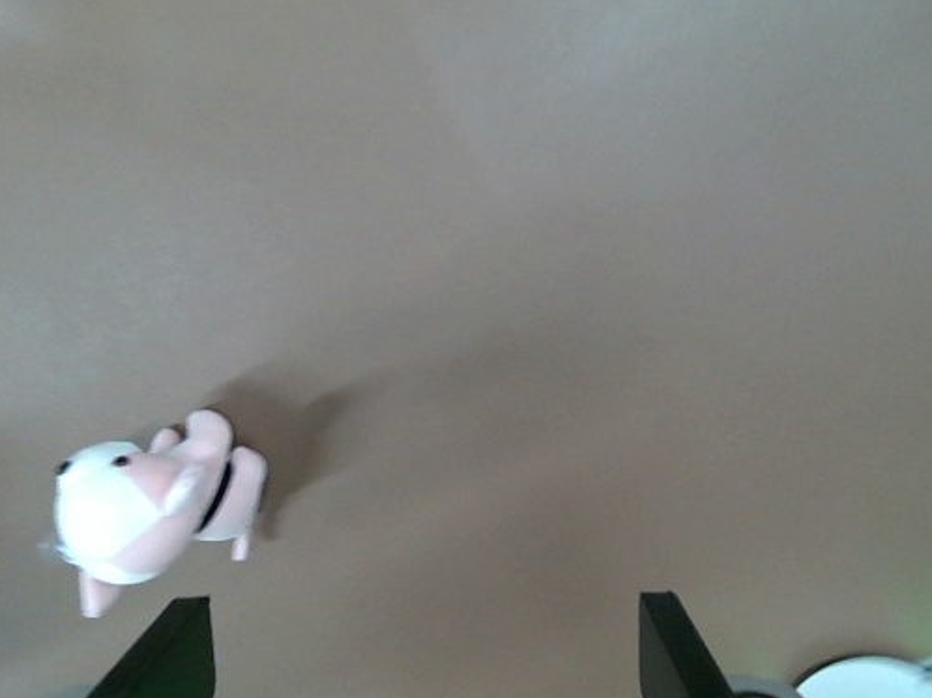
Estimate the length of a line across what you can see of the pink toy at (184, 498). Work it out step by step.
Actual size: about 18.1 cm
Endpoints: (61, 543), (267, 468)
Size in the image = sqrt((267 - 61)^2 + (543 - 468)^2) = 219 px
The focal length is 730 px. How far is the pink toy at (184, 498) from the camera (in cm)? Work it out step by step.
Distance = focal length * actual size / size in the image = 730 * 18.1 / 219 = 60.3 cm
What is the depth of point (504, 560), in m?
0.69
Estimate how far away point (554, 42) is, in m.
0.55
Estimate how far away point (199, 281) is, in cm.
64.9
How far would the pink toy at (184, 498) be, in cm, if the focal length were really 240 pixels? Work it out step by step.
Distance = focal length * actual size / size in the image = 240 * 18.1 / 219 = 19.8 cm
